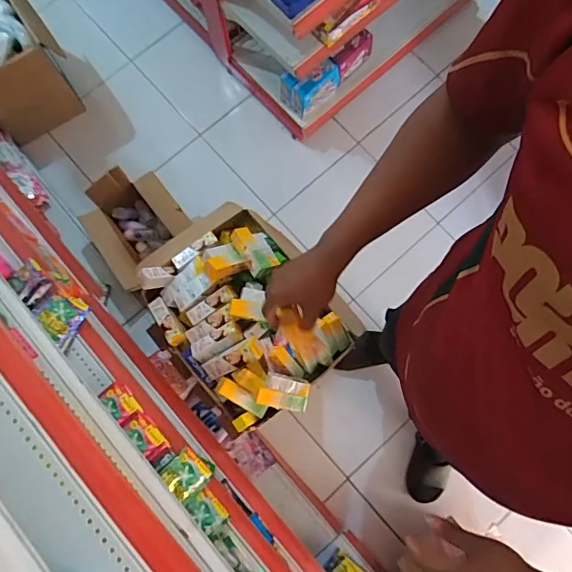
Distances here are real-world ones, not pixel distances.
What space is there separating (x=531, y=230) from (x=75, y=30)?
1924 millimetres

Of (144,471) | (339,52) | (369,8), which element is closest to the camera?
(144,471)

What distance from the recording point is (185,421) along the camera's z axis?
1115 millimetres

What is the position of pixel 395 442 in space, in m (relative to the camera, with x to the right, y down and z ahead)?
(0.347, 0.494, 1.496)

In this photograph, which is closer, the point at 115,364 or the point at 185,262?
the point at 115,364

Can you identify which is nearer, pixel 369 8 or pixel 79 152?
pixel 369 8

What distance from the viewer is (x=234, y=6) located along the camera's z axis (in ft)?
4.334

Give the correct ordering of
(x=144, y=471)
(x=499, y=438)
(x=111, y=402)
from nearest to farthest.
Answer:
(x=499, y=438)
(x=144, y=471)
(x=111, y=402)

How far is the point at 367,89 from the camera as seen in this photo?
163.0 cm

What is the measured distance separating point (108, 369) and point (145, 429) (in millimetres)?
134

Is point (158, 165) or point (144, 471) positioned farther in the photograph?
point (158, 165)

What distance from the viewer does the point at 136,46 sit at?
1.730m

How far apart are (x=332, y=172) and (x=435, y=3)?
0.666 m

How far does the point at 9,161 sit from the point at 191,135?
0.584m

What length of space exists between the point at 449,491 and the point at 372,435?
0.270m

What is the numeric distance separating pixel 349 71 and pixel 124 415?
125.4 centimetres

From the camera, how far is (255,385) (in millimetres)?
918

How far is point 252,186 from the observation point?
1628 mm

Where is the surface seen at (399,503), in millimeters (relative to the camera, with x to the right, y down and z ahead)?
(343, 656, 1426)

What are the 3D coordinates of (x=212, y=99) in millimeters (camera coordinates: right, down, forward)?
(-266, -673, 1706)

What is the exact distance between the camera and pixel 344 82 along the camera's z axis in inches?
61.23

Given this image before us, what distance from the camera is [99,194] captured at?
1.400 metres

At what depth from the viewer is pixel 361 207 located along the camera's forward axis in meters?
0.594
